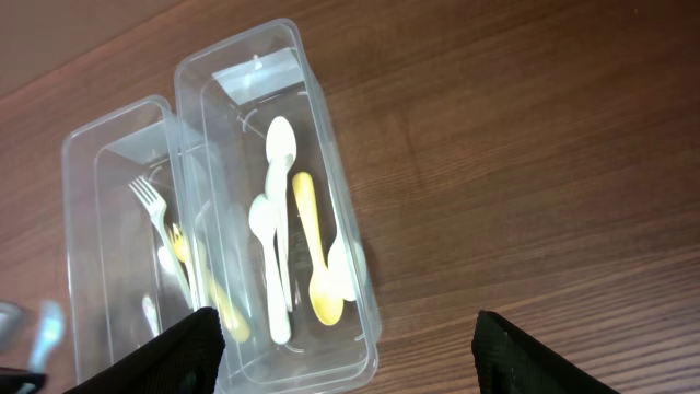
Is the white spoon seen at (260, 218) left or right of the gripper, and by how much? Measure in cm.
Maybe 9.6 cm to the left.
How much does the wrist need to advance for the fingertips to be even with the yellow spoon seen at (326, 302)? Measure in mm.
Roughly 200 mm.
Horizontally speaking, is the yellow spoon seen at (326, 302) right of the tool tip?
No.
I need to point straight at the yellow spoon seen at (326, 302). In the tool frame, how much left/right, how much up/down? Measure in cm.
It's 2.1 cm to the left and 16.8 cm down.
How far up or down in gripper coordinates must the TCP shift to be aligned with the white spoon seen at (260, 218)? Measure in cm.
The gripper's vertical error to the white spoon seen at (260, 218), expressed in its own frame, is 11.3 cm down.
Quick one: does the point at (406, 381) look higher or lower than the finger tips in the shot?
In the shot, the point at (406, 381) appears lower than the finger tips.
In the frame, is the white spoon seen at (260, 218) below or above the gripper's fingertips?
In the frame, the white spoon seen at (260, 218) is above the gripper's fingertips.
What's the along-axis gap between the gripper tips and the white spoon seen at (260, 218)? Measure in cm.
Roughly 27.2 cm.
